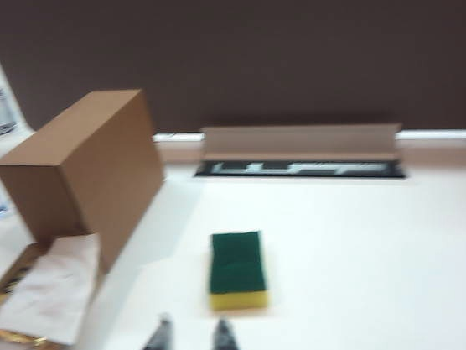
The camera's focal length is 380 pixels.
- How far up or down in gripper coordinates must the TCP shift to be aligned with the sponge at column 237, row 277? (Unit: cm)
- 26 cm down.
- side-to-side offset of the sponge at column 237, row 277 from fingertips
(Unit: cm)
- 1 cm right.
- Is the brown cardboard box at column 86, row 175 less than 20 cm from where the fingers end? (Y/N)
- N.
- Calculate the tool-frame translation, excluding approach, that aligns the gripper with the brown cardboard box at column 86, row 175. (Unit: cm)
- 18 cm left; 16 cm down.
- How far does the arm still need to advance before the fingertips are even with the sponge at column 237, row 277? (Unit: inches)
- 10 in.
